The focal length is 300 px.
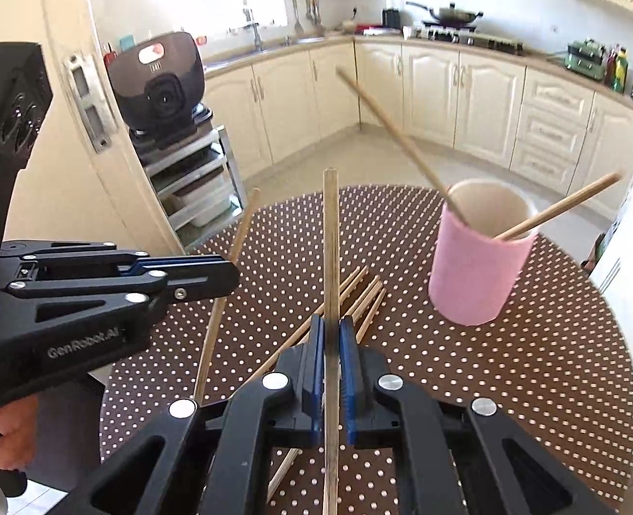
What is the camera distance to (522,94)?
3.752ft

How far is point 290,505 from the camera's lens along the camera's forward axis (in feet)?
0.534

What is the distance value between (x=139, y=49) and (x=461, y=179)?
1.625 metres

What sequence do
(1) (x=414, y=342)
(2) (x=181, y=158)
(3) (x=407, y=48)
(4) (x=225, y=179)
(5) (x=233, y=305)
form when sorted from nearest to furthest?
(1) (x=414, y=342)
(5) (x=233, y=305)
(2) (x=181, y=158)
(4) (x=225, y=179)
(3) (x=407, y=48)

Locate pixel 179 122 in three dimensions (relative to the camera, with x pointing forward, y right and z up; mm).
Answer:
(719, -388, 373)

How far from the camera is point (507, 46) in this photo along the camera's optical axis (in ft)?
3.726

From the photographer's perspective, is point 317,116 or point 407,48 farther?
point 317,116

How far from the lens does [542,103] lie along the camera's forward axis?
108.4 cm

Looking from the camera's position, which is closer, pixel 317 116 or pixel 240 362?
pixel 240 362

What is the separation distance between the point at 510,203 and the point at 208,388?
0.310 m

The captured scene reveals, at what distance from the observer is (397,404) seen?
69 mm

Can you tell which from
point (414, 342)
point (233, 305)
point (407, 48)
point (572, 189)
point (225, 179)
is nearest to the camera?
point (414, 342)

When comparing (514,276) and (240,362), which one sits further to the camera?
(240,362)

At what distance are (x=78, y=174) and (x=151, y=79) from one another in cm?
49.6

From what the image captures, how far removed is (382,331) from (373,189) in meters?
0.226

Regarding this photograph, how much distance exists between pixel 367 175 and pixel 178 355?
1576 mm

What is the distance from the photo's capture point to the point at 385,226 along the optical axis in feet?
1.180

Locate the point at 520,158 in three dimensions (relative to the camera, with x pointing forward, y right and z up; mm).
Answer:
(1388, 1184, 573)

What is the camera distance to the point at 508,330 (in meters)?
0.234

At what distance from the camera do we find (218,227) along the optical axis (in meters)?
0.992

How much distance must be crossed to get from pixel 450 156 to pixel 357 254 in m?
1.736

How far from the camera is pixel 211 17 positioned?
149.6cm

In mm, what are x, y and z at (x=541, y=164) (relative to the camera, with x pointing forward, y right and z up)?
(1300, 1272, 522)
